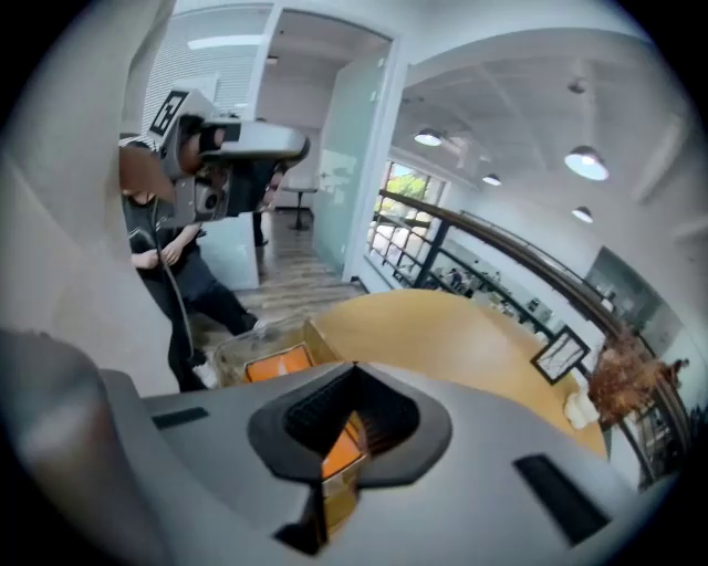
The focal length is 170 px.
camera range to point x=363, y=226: 1.451 metres
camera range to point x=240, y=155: 0.113 metres
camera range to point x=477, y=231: 0.654 metres
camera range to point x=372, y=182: 1.226 metres
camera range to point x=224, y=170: 0.140 metres
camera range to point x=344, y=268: 1.675 metres
